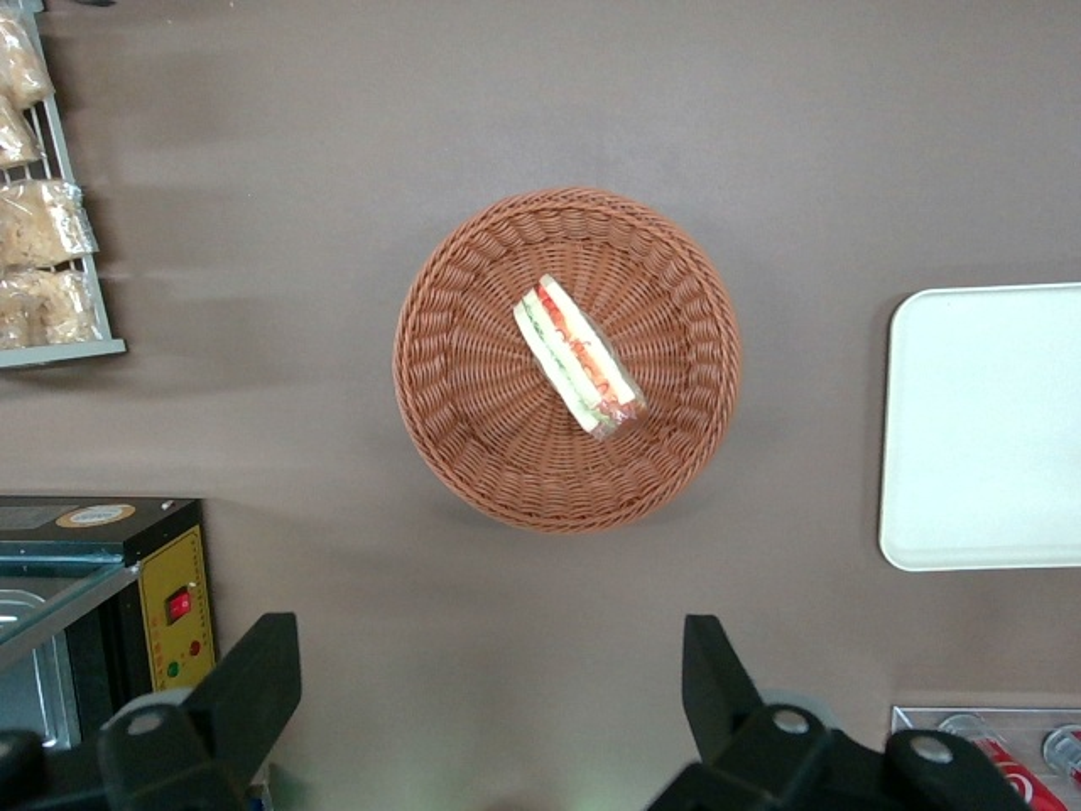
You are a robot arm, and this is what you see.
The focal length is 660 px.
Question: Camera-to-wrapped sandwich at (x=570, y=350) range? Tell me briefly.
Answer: Around 51.7 centimetres.

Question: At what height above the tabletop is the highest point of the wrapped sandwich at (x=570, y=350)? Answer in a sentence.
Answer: Its top is 13.0 centimetres up.

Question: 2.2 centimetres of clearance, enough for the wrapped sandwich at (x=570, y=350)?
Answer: Nope.

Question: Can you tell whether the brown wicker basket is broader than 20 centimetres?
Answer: Yep.

